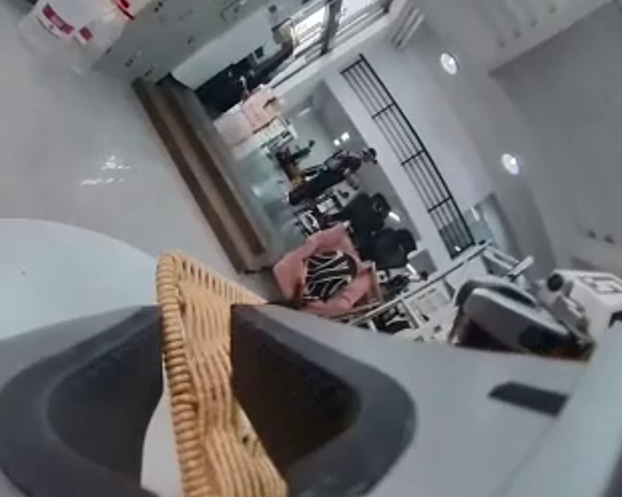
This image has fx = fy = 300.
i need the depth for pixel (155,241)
Roughly 149.0 cm from the viewpoint.
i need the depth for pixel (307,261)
Roughly 249.3 cm from the viewpoint.
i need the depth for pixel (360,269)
Roughly 283.9 cm from the viewpoint.
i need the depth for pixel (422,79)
Roughly 579.7 cm from the viewpoint.
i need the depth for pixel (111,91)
Roughly 155.7 cm from the viewpoint.
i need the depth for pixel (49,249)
Roughly 15.0 cm from the viewpoint.
